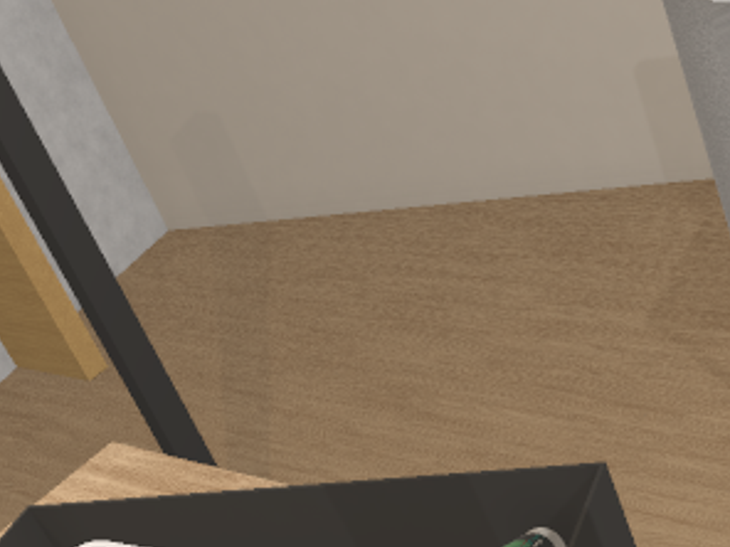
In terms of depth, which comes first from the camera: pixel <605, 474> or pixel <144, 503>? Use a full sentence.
Of pixel <144, 503> and pixel <605, 474>, the one nearer the lens is pixel <605, 474>.
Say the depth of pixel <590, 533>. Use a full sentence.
Pixel <590, 533> is at a depth of 1.08 m.
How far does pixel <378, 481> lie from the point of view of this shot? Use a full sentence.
The distance between the camera and pixel <378, 481> comes out to 1.22 m.
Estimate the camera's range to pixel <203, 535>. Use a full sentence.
The depth of pixel <203, 535> is 1.35 m.
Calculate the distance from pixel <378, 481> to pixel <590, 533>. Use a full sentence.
Going straight from pixel <378, 481> to pixel <590, 533> covers 0.22 m.
